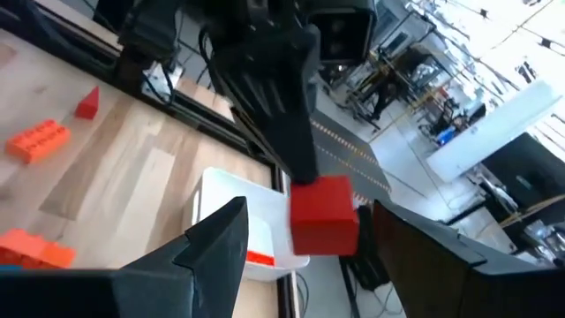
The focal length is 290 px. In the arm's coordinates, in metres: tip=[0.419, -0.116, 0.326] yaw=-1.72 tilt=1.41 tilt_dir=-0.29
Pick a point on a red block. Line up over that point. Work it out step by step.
Red block: at (324, 221)
Going straight down, the gripper lands: below the image
Gap right in the image ≈ 0.018 m
Gap up in the image ≈ 0.014 m
Image right, in the arm's axes = (cos(yaw), sin(yaw)) = (cos(-1.72), sin(-1.72)) = (-0.149, -0.989)
Image up, in the arm's axes = (-sin(yaw), cos(yaw)) = (0.989, -0.149)
Move = gap right × image right + gap up × image up = 0.018 × (-0.149, -0.989) + 0.014 × (0.989, -0.149) = (0.011, -0.020) m
Goal = tip + move = (0.419, -0.116) + (0.011, -0.020) = (0.430, -0.136) m
Distance to move = √(0.011² + (-0.020)²) = 0.023 m
Already lined up (within 0.02 m)? 0.023 ≥ 0.02, so no
